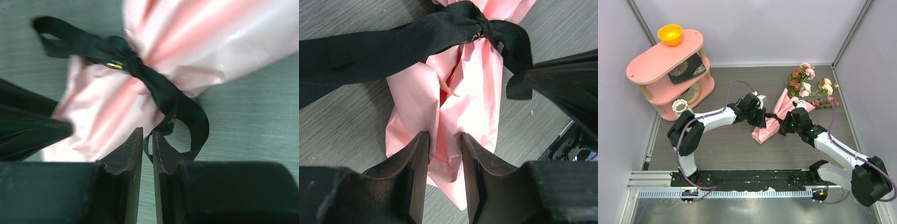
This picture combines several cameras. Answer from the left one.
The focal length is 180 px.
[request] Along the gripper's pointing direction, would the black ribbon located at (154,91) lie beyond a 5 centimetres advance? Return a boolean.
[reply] false
